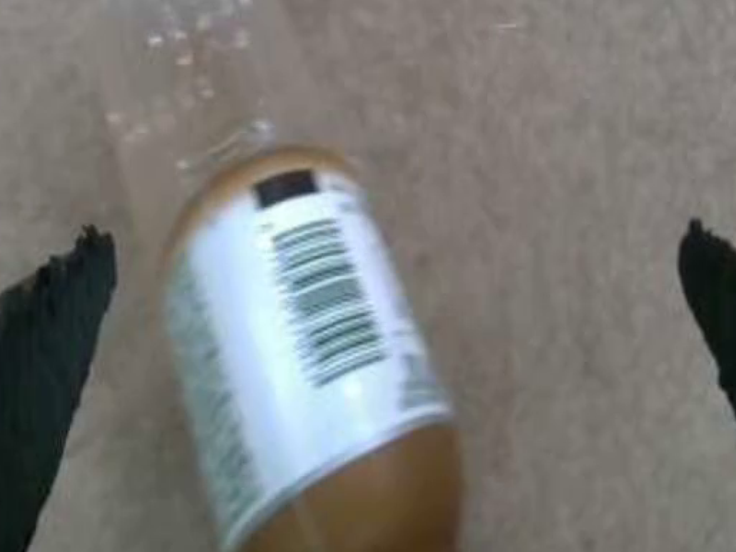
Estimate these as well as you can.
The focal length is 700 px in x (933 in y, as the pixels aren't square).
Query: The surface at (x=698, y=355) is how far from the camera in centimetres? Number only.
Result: 17.7
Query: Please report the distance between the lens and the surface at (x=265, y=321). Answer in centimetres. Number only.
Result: 13.1
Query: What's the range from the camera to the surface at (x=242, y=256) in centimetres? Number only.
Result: 13.5
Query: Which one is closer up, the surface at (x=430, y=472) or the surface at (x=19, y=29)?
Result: surface at (x=430, y=472)
